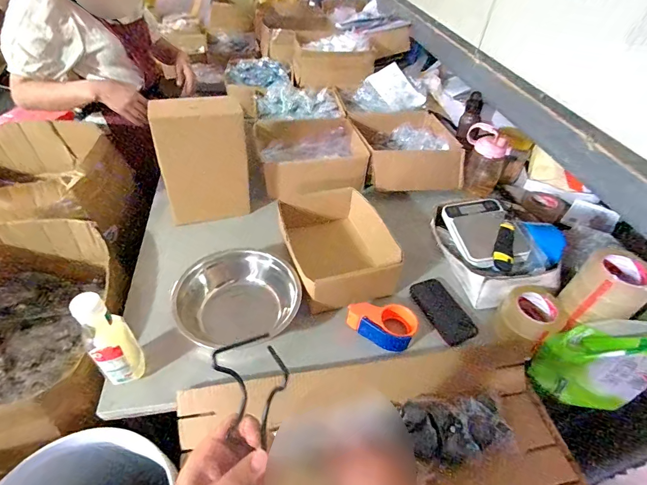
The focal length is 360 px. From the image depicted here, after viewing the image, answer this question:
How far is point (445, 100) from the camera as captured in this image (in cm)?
142.7

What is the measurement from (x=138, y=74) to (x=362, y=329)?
3.597ft

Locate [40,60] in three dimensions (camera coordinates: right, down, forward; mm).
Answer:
(-805, -518, 1023)

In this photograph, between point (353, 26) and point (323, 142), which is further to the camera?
point (353, 26)

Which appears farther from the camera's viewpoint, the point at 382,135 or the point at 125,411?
the point at 382,135

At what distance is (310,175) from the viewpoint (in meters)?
1.068

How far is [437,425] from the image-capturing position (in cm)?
64.3

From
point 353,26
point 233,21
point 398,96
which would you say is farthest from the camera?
point 233,21

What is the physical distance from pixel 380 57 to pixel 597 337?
1.398 m

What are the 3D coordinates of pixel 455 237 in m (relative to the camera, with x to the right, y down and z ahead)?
(0.327, -0.012, 0.891)

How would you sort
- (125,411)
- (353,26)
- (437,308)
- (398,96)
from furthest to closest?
(353,26), (398,96), (437,308), (125,411)

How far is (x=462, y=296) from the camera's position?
0.826 metres

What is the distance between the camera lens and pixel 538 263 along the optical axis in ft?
2.619

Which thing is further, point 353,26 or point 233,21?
point 233,21

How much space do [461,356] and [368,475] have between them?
45.4cm

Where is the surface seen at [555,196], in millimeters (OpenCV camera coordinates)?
(779, -154, 1205)

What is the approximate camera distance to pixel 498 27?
1.070 m

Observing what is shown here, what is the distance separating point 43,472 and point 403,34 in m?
1.866

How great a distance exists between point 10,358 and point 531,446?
1118mm

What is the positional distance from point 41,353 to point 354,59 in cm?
140.1

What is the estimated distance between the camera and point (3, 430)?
58.0 cm

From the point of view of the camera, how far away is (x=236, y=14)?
1.799m

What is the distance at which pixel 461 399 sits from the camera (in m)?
0.680
